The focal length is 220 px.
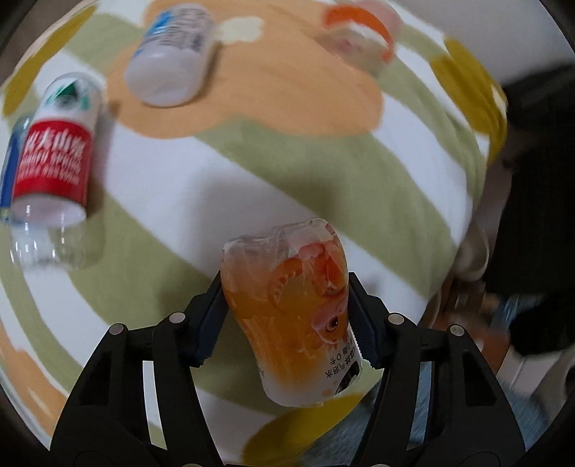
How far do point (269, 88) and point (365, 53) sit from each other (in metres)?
0.109

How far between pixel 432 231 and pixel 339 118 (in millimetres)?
128

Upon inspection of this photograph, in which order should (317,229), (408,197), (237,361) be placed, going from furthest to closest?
(408,197) → (237,361) → (317,229)

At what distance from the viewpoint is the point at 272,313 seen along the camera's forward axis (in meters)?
0.085

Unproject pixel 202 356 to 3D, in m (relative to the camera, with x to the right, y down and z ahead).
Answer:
(-0.033, 0.047, 0.071)

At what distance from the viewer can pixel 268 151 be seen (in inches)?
5.37

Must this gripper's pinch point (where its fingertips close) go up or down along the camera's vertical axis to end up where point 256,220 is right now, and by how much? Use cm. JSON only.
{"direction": "up", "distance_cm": 4.3}

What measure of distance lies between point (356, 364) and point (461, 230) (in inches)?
7.31

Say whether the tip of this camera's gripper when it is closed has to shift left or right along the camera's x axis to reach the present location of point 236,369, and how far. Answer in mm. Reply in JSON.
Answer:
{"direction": "left", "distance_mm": 33}

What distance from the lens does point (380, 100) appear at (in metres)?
0.163

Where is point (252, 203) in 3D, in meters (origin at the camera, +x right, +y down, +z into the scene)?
(-0.022, -0.018, 0.133)

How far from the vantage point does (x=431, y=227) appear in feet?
0.554

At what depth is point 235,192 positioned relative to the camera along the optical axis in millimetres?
131

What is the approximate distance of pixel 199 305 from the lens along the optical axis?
88mm

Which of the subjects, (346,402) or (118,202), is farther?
(346,402)

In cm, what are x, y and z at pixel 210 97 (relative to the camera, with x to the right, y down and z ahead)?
(-5.6, -9.9, 13.2)

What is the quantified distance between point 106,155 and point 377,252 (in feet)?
0.693

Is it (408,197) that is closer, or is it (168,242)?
(168,242)

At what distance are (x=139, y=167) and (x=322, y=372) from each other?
0.156 metres

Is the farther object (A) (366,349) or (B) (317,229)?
(B) (317,229)

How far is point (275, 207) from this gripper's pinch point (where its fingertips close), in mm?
52

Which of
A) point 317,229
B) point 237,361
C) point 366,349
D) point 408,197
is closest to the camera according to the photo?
point 366,349

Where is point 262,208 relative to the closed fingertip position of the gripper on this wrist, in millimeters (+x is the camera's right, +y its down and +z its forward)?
(-15, -50, 4)

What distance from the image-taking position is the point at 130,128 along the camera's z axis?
0.115 metres

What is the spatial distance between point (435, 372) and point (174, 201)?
6.32 inches

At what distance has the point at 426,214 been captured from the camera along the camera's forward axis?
6.68 inches

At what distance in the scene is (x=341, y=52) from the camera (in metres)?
0.150
